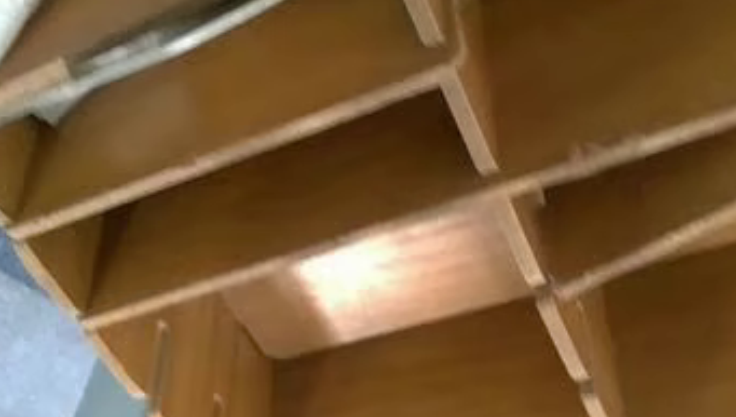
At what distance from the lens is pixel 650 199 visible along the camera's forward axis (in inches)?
6.77

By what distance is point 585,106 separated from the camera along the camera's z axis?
16.5cm

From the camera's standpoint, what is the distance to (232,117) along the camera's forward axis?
0.17 metres

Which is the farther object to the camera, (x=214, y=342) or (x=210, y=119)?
(x=214, y=342)

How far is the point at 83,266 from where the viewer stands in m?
0.20

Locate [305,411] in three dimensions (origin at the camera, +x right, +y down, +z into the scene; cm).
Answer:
(-1.7, 5.5, 24.9)

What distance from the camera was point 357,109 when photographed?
0.16 meters

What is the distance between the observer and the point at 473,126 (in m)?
0.16

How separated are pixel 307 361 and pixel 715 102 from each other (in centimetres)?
14.2

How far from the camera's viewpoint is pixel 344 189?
185mm

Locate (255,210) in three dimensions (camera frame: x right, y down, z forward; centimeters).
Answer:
(-2.3, 0.1, 19.4)

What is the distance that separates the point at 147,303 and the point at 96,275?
0.065 feet

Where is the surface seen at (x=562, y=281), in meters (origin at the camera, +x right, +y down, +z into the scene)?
(0.037, 0.014, 0.176)

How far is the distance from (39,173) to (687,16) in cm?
13.1

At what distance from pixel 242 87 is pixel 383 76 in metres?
0.03

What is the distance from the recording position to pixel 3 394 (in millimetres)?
2128

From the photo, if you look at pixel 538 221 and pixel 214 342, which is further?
pixel 214 342

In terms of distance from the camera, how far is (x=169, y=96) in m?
0.19

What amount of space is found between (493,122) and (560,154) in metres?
0.02

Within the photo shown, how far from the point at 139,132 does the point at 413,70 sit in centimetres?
6.1
